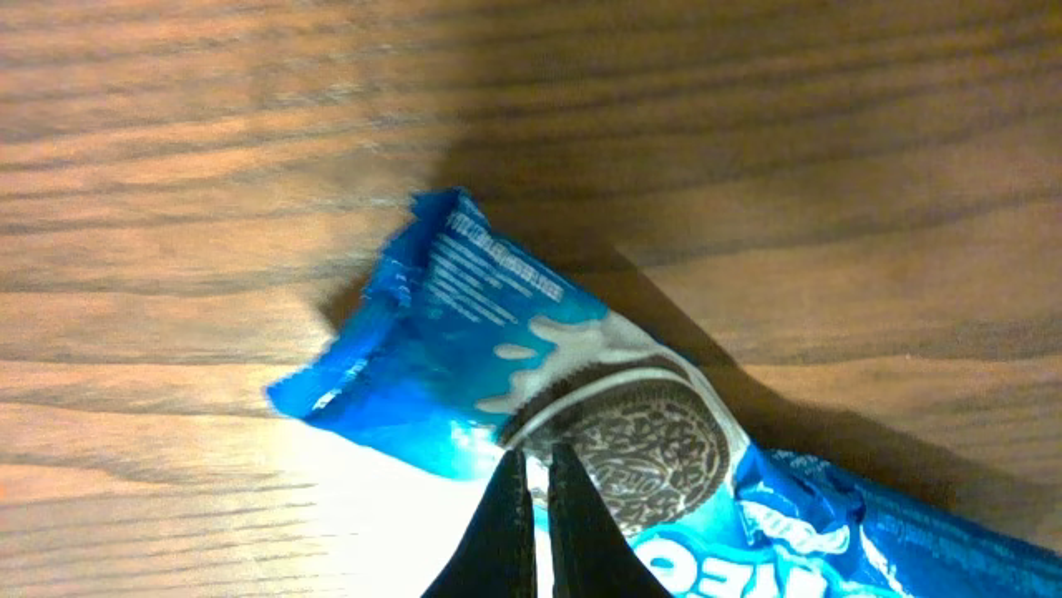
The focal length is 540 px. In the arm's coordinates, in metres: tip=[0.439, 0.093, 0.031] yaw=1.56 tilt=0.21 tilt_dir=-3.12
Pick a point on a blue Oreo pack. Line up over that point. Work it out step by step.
Blue Oreo pack: pixel (482, 362)
Going straight down, the gripper lands at: (527, 401)
Error right in the image ≈ -0.008 m
Error up in the image ≈ 0.020 m
Image right, in the arm's axes = (cos(yaw), sin(yaw)) = (cos(1.56), sin(1.56)) = (0.011, 1.000)
Image up, in the arm's axes = (-sin(yaw), cos(yaw)) = (-1.000, 0.011)
Move = error right × image right + error up × image up = -0.008 × (0.011, 1.000) + 0.020 × (-1.000, 0.011) = (-0.020, -0.008) m
Goal = tip + move = (0.439, 0.093) + (-0.020, -0.008) = (0.419, 0.085) m
Distance to move = √((-0.020)² + (-0.008)²) = 0.022 m
Lined up to begin with (within 0.02 m)? 0.022 ≥ 0.02, so no
